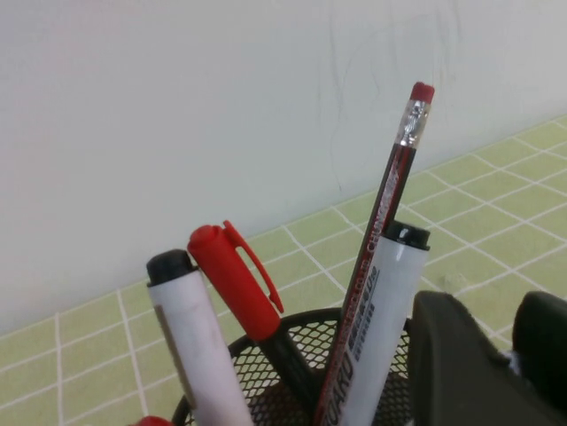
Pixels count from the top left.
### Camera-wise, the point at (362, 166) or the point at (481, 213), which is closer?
point at (481, 213)

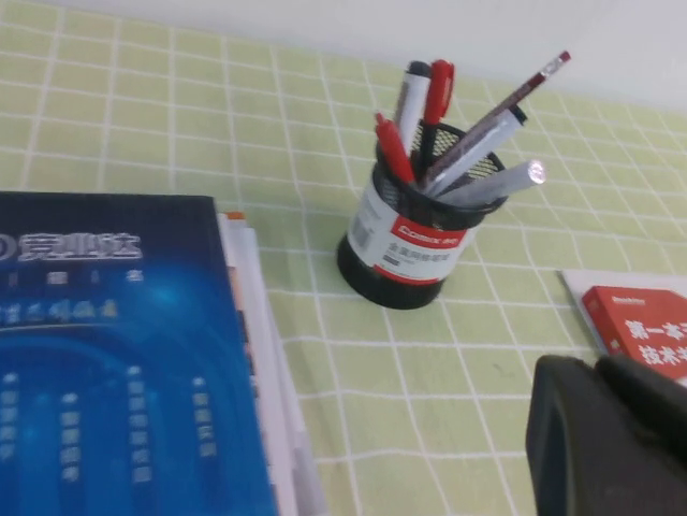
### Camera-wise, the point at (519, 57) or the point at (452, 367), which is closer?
point at (452, 367)

